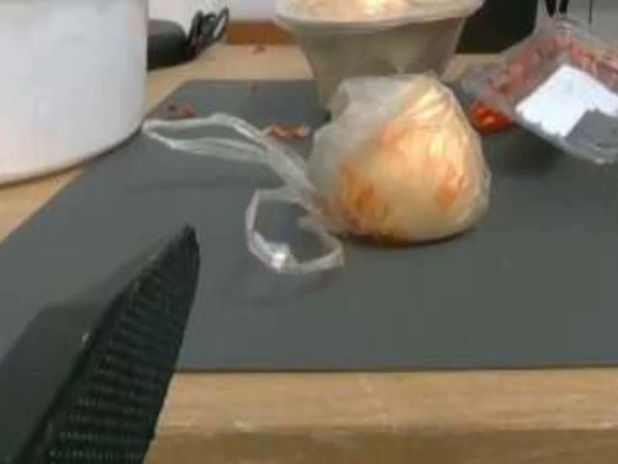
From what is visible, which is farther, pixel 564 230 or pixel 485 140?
pixel 485 140

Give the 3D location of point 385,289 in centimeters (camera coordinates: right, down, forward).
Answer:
(3.3, 1.8, 25.5)

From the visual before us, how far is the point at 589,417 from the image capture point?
0.604 ft

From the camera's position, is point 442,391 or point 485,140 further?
point 485,140

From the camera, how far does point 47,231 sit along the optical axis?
320 millimetres

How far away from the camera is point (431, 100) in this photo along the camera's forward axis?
0.283 metres

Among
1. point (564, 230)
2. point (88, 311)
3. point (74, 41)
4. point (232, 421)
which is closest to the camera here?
point (88, 311)

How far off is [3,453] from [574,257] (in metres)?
0.250

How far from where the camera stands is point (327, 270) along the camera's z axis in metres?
0.270

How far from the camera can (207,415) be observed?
200mm

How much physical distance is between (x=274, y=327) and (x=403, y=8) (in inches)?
14.90

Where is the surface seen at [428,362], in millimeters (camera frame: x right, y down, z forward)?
(43, 34, 211)

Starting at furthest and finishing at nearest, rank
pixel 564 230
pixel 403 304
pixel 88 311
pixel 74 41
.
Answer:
pixel 74 41, pixel 564 230, pixel 403 304, pixel 88 311

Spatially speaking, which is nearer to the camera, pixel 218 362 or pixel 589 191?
pixel 218 362

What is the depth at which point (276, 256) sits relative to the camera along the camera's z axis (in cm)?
24.1

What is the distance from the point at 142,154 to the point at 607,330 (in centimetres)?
30.2

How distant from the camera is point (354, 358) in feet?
0.713

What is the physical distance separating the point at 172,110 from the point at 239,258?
248mm

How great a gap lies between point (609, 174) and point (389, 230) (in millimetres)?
166

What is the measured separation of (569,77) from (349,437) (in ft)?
1.043

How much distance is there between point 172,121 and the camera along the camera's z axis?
464 mm

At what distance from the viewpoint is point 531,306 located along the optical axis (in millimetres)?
237

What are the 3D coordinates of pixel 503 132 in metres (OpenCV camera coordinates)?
(0.144, -0.054, 0.426)
